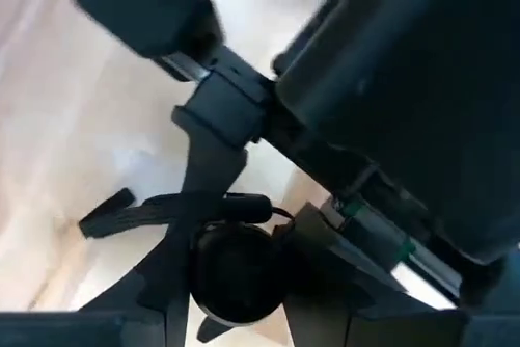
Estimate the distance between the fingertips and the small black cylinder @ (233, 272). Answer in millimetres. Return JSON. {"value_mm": 24}
